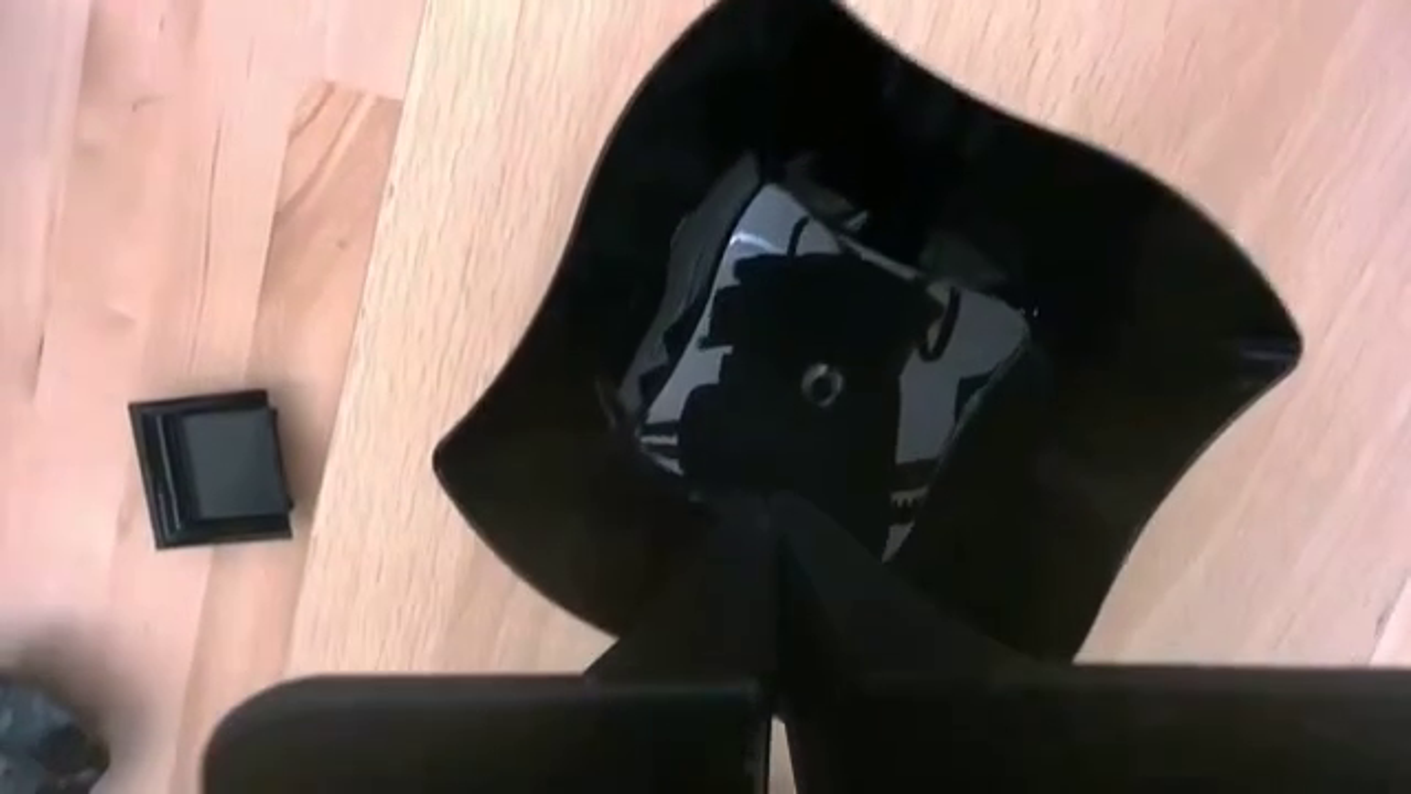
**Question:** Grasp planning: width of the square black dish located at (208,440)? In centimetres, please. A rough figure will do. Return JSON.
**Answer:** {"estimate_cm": 5}

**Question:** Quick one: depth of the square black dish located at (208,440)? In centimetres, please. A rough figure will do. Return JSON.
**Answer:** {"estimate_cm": 29}

